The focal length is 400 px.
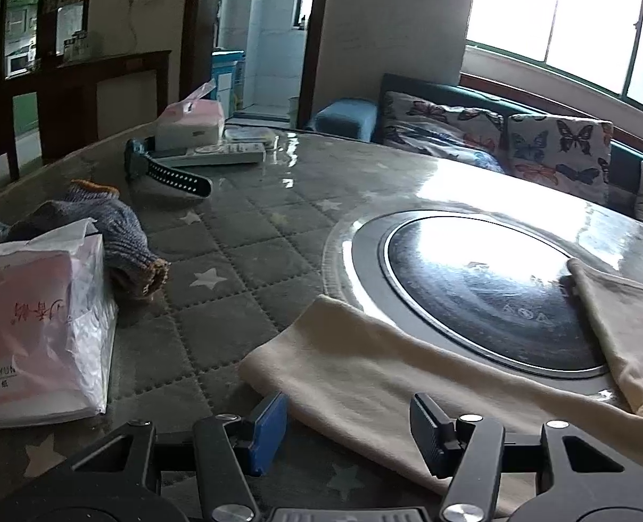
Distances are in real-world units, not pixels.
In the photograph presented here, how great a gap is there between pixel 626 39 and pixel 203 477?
11.277 feet

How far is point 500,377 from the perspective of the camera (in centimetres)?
19.3

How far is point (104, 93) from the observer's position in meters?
2.077

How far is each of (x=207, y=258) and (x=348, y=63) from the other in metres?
2.006

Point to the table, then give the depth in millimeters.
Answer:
[249,245], 308 millimeters

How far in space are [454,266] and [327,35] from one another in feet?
6.626

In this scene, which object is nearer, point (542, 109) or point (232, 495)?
point (232, 495)

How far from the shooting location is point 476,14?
2.236 meters

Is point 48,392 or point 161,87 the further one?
point 161,87

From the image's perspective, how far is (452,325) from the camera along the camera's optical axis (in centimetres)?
25.2

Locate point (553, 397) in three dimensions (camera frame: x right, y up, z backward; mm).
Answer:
(129, -74, -181)

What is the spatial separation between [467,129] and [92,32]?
2.481 meters

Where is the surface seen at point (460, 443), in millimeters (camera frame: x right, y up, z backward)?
(37, -48, -92)

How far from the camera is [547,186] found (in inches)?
67.24

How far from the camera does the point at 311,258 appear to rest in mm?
300

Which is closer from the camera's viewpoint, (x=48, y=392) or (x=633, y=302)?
(x=48, y=392)

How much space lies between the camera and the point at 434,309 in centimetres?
26.4

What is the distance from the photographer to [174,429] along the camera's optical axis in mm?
161
